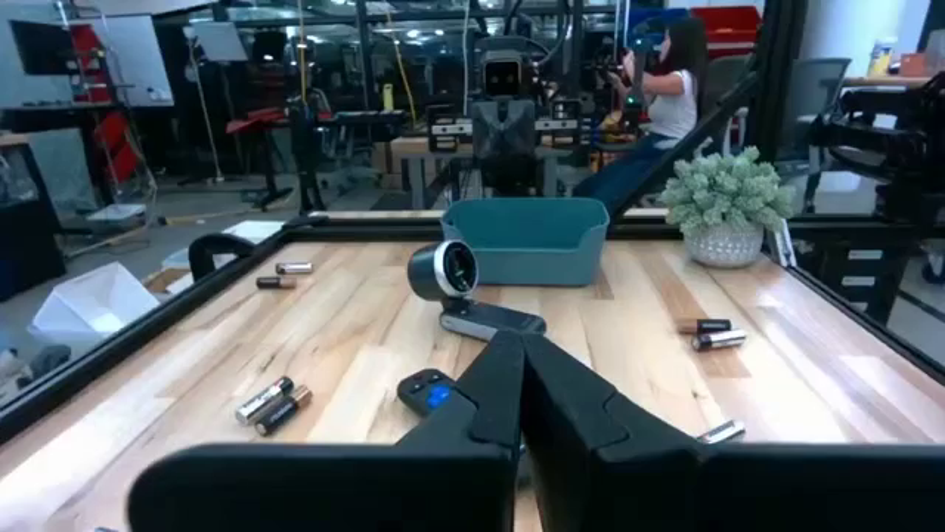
1. The gripper stays where it is. In which sideways direction in the picture should the copper-topped Duracell battery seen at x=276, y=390 be moved to line up with it?
right
2. On the image's horizontal axis, does the copper-topped Duracell battery fall left or right of the black remote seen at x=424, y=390?
left
3. Does a forward translation of 100 millimeters leave the gripper's fingertips short of the point level with the black remote? (yes/no)
yes
